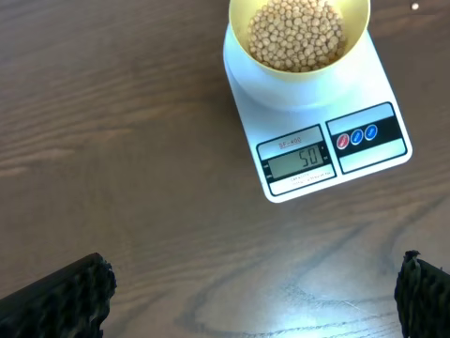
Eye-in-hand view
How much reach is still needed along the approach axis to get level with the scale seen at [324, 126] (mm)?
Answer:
221
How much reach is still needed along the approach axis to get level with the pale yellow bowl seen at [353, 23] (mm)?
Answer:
233
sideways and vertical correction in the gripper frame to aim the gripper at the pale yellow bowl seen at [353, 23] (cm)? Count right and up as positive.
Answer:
[9, 7]
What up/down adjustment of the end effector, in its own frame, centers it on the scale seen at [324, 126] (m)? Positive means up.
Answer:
-0.02
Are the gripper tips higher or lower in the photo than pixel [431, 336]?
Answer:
higher
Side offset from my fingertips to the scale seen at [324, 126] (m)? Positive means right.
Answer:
0.07
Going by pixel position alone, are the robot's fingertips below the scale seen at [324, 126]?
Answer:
yes
